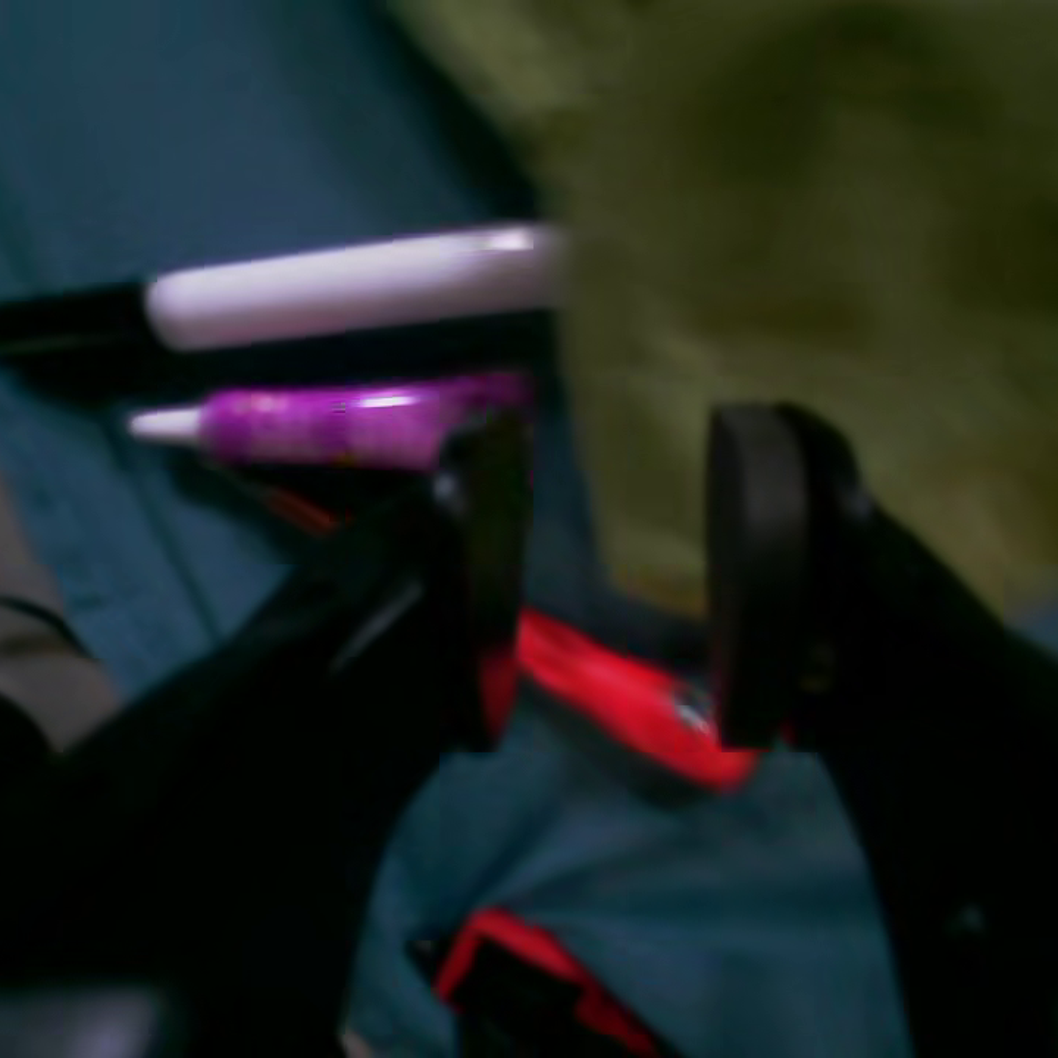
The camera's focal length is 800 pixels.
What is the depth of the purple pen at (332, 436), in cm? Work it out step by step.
Physical span ≈ 1.7 cm
Endpoints: (329, 387), (334, 466)
Span in pixels = √((334 − 329)² + (466 − 387)²) = 79 px
Depth = focal length × physical span / span in pixels = 800 × 1.7 / 79 = 17.2 cm
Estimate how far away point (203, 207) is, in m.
0.18
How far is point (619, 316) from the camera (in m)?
0.14
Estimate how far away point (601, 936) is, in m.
0.20
